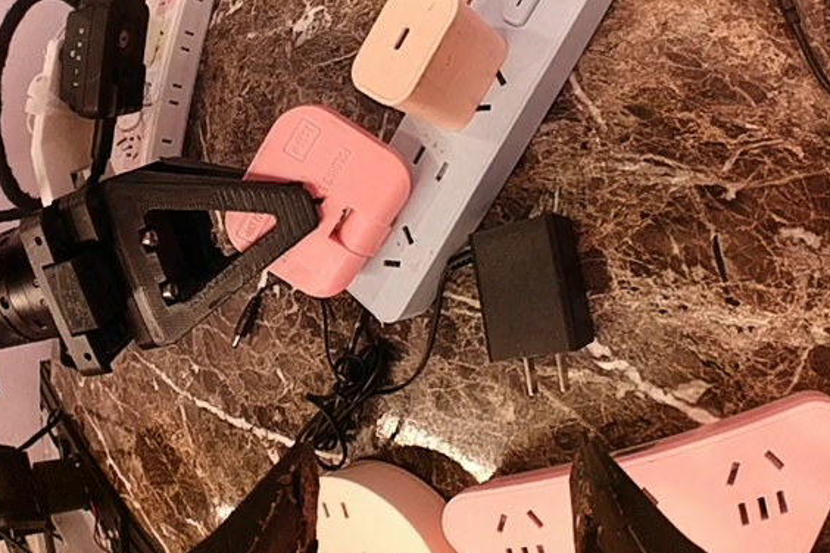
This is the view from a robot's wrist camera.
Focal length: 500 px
On the horizontal axis of the image, the black adapter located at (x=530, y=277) is positioned relative to the gripper on the right.
from the camera's view, the pink triangle socket block located at (x=748, y=483) is, relative to the black adapter, on the right.
Moving the pink plug-in charger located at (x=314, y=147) over to the black adapter requires a horizontal shift in the frame to the right.
Relative to the pink triangle socket block located at (x=748, y=483), the pink plug-in charger in camera depth is farther.
